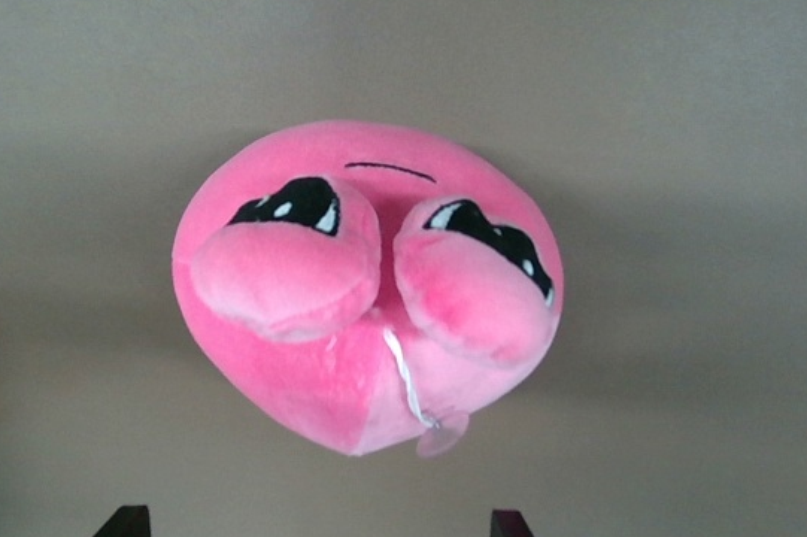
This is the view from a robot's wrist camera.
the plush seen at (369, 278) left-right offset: right: 0.5in
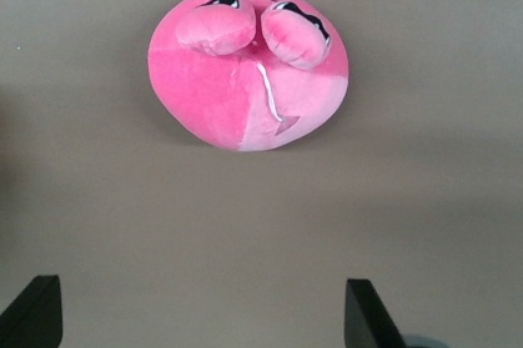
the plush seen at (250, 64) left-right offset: right: 0.8in
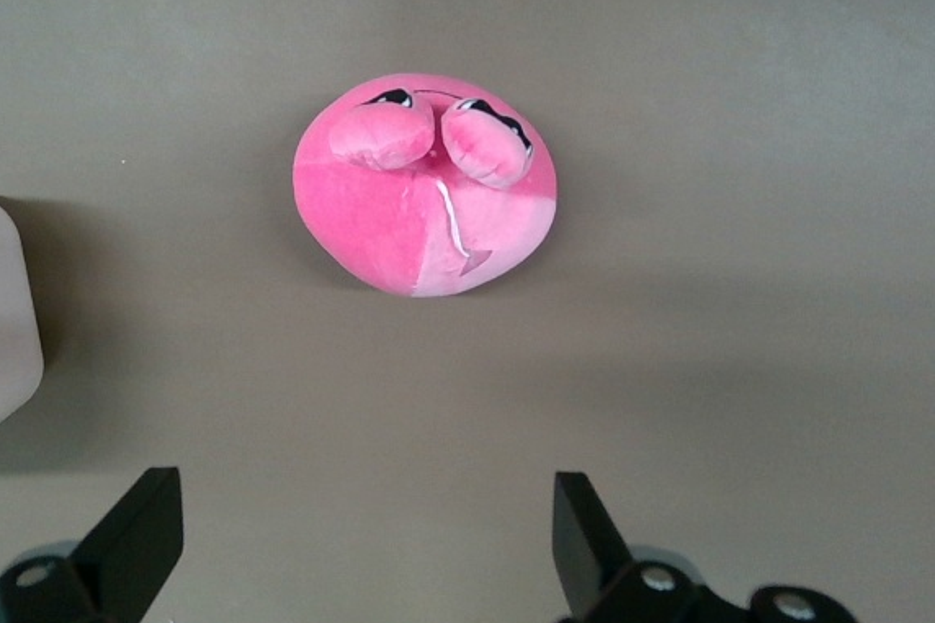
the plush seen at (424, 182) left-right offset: right: 0.7in
